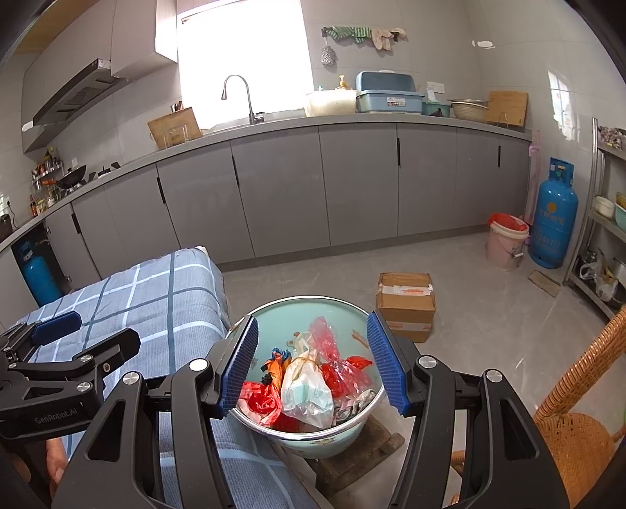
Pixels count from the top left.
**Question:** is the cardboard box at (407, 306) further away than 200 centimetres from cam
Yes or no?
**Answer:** No

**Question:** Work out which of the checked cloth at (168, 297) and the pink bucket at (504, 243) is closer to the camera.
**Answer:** The checked cloth is the nearer one.

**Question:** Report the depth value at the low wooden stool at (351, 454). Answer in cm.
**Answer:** The camera is 30.8 centimetres from the low wooden stool at (351, 454).

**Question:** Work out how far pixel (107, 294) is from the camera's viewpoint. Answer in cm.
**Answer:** The camera is 41.0 centimetres from pixel (107, 294).

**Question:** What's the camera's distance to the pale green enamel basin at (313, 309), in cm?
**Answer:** Maybe 36.3 centimetres.

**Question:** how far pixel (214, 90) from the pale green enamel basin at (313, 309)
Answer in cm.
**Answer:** I get 167.1 centimetres.

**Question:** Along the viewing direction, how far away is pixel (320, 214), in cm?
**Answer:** That's 124.4 centimetres.

